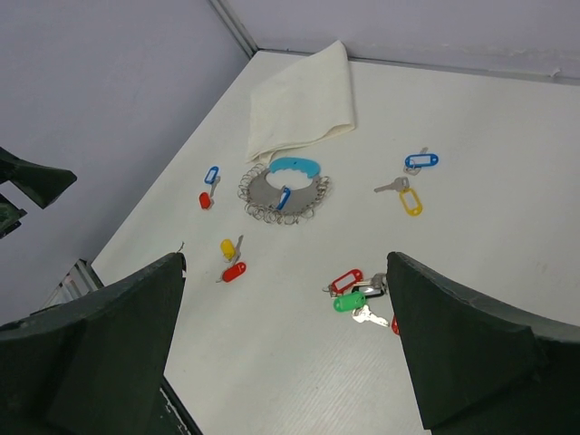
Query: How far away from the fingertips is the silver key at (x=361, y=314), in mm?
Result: 362 millimeters
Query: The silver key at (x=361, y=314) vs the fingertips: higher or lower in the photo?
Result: lower
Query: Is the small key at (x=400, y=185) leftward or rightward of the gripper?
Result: right
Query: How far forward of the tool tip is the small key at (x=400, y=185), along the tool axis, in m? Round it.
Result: 0.30 meters
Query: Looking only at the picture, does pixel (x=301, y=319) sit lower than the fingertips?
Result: yes
